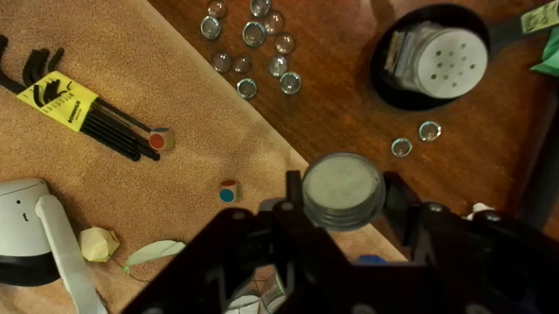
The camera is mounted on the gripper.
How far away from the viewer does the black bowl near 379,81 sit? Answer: 10.8 in.
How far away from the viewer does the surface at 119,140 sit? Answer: 13.4 in.
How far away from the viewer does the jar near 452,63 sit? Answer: 7.7 in.
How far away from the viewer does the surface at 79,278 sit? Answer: 14.0 in.
